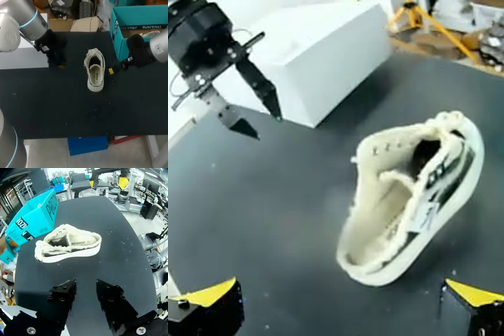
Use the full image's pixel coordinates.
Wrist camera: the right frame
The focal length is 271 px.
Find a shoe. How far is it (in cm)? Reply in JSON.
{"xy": [411, 201], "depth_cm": 26.1}
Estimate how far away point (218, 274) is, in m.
0.37
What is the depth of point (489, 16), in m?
1.60
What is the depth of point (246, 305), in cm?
32.5
